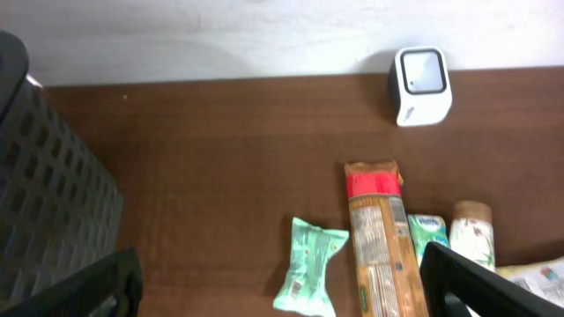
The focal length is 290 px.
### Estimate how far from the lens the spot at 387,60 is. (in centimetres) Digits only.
58.7

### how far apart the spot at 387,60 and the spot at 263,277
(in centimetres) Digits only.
48.1

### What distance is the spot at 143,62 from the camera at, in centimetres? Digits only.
59.7

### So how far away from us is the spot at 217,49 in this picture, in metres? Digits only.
0.568

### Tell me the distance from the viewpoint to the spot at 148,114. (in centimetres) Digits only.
59.2

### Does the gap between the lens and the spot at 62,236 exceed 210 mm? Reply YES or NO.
YES

